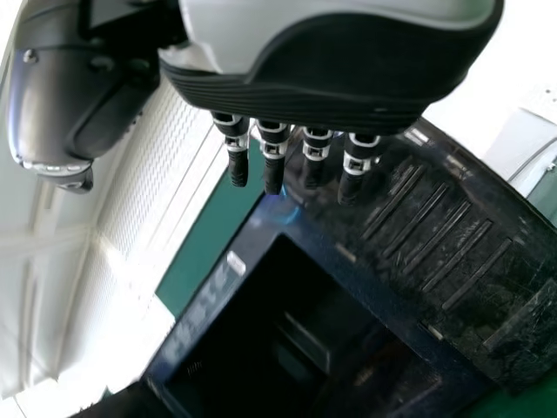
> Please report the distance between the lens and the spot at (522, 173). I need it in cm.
45.9 centimetres
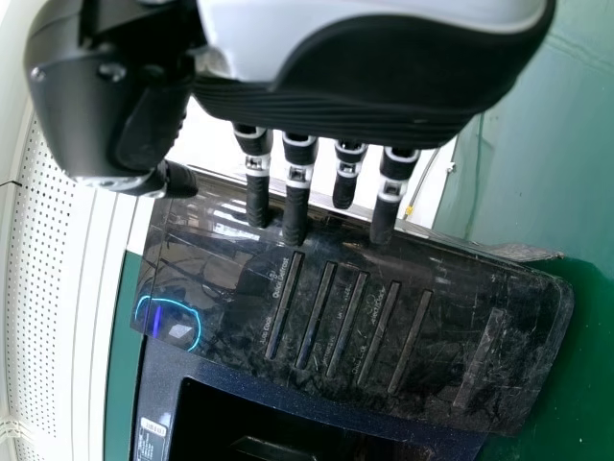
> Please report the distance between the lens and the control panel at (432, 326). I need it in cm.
17.6 centimetres
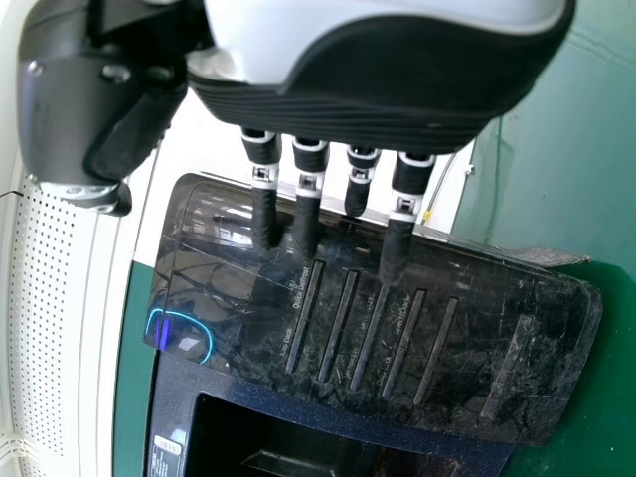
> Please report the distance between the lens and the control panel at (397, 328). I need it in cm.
17.6 centimetres
